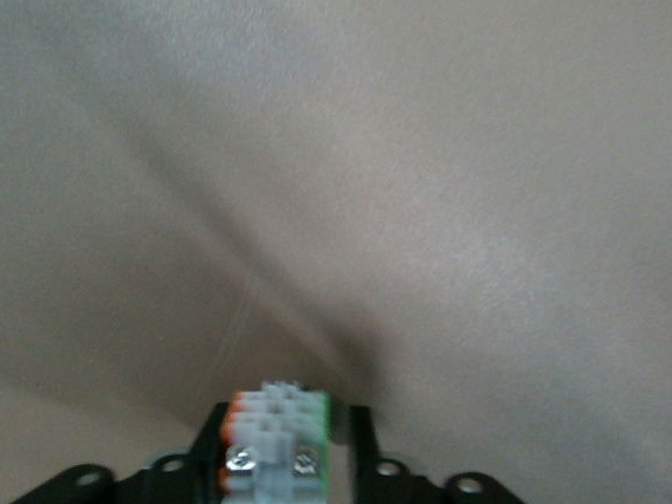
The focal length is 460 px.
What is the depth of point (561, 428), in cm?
16.0
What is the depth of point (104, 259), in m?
0.15
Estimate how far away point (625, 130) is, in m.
0.14
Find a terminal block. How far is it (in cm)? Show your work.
Location: (276, 427)
Opposite edges: (220, 467), (327, 470)
Size in the image = sqrt((327 - 220)^2 + (470 - 467)^2) = 107 px
True size ≈ 2.9 cm
Distance from the camera = focal length * true size / size in the image = 460 * 2.9 / 107 = 12.5 cm
